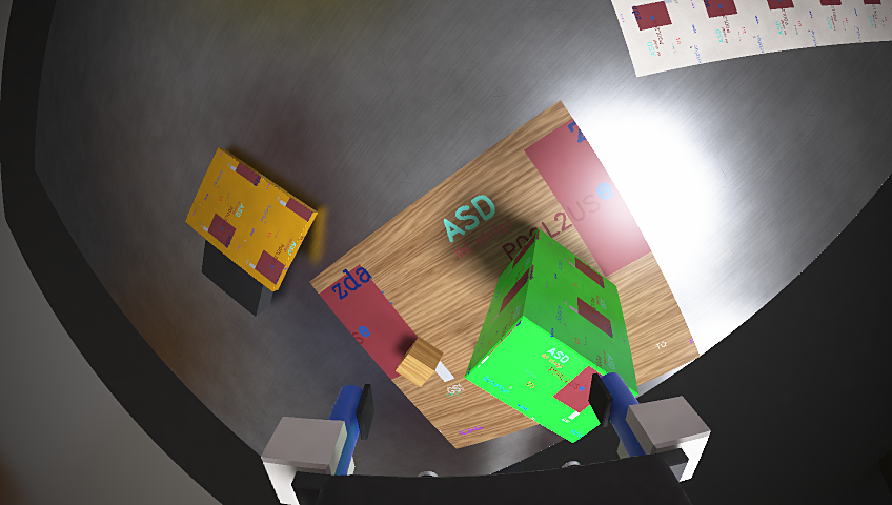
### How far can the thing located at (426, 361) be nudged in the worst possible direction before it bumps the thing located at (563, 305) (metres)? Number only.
0.103

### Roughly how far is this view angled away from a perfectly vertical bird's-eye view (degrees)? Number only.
28

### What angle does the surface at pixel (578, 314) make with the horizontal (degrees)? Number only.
90

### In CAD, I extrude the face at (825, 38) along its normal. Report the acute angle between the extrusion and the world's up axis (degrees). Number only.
0

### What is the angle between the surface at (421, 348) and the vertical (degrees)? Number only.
0

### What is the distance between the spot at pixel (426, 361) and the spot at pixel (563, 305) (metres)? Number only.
0.175

